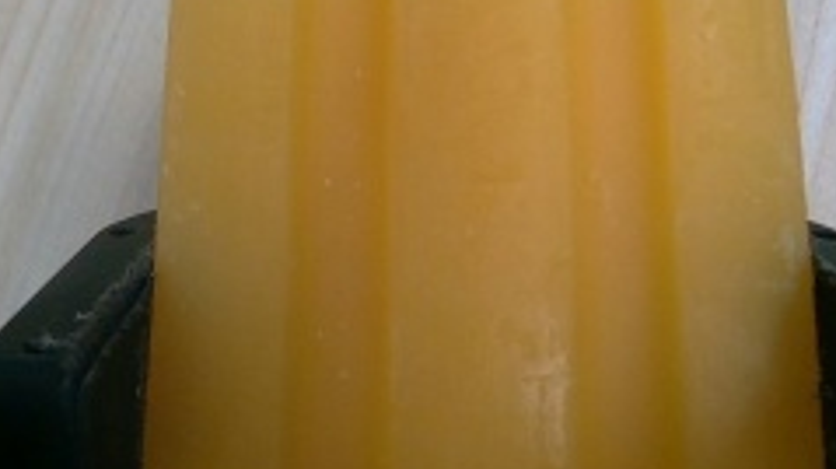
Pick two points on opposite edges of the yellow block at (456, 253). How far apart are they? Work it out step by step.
Actual size ≈ 6.8 cm
Opposite edges: (155, 253), (809, 253)
Apparent size = 809 - 155 = 654 px
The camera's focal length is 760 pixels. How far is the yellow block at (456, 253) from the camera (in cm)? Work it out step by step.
Depth = focal length * actual size / apparent size = 760 * 6.8 / 654 = 7.9 cm
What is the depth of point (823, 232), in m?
0.086
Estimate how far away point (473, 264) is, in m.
0.076
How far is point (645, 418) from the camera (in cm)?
7.5
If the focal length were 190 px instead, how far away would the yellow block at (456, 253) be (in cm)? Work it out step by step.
Depth = focal length * actual size / apparent size = 190 * 6.8 / 654 = 2.0 cm
